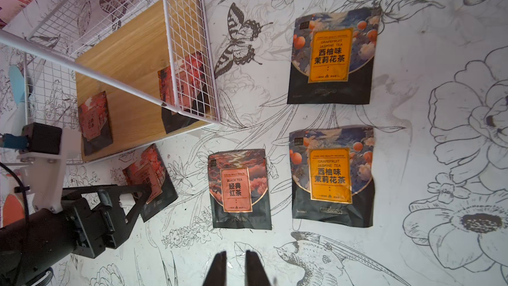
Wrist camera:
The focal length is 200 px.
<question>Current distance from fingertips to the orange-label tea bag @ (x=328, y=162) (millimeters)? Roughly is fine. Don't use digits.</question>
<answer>One hundred forty-six millimetres.</answer>
